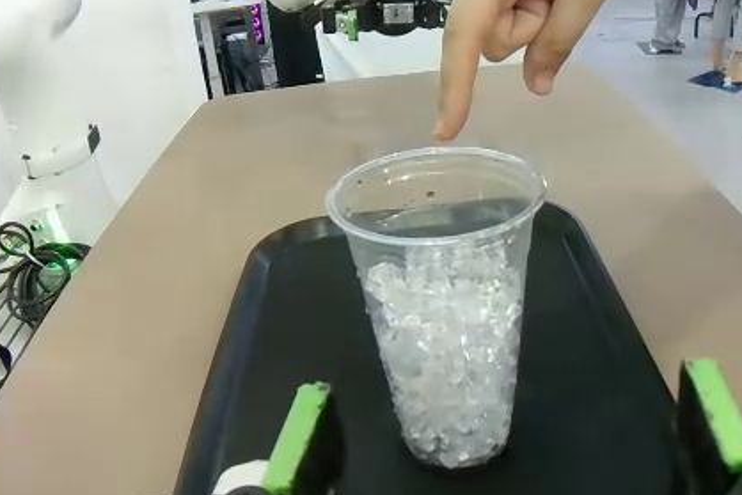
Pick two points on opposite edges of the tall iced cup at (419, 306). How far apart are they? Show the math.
Actual size: about 14.3 cm
Edge pixels: (401, 432), (442, 147)
Apparent size = sqrt((442 - 401)^2 + (432 - 147)^2) = 288 px
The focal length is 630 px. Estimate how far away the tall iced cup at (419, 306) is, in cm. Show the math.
Depth = focal length * actual size / apparent size = 630 * 14.3 / 288 = 31.3 cm
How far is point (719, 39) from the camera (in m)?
3.762
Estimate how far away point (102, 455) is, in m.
0.313
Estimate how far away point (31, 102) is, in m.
0.643
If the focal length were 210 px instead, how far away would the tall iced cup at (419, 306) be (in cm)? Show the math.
Depth = focal length * actual size / apparent size = 210 * 14.3 / 288 = 10.4 cm
